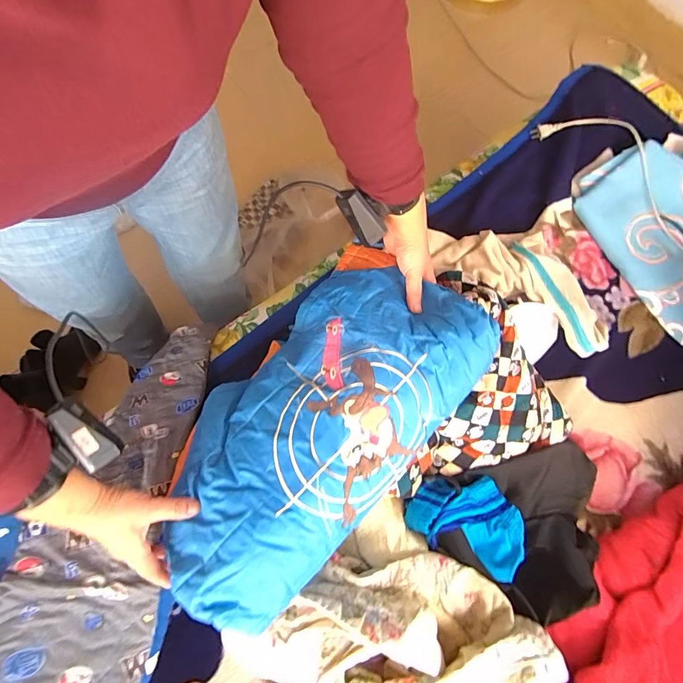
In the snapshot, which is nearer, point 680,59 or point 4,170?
point 4,170

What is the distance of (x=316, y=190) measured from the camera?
39.84 inches

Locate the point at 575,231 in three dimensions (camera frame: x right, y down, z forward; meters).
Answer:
(0.446, -0.210, 0.735)

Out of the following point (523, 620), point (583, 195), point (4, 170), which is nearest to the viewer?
point (4, 170)

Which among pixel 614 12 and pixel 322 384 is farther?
pixel 614 12

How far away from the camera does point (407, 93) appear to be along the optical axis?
37.4 centimetres

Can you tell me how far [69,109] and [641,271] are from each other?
0.833 m

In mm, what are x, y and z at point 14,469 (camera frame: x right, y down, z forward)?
(-261, 103, 309)

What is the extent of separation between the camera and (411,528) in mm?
540

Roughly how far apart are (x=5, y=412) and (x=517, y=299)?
27.43 inches

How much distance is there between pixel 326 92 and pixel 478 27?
6.763 feet

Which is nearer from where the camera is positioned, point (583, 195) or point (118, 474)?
point (118, 474)

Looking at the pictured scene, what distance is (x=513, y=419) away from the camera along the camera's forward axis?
56.4 cm

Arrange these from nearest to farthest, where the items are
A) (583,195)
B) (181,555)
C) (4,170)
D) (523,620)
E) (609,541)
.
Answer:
(4,170) → (181,555) → (523,620) → (609,541) → (583,195)

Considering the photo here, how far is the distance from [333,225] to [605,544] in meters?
0.996

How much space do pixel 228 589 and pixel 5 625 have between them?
0.928 feet

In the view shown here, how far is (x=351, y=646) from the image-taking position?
0.435 meters

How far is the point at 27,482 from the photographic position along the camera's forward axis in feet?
1.041

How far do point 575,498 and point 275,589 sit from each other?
0.443 m

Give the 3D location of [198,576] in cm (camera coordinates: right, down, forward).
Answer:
(-14.2, 23.5, 38.5)

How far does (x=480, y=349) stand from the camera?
47.2 cm

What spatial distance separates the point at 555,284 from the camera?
24.82 inches

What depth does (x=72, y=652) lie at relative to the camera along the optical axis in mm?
438
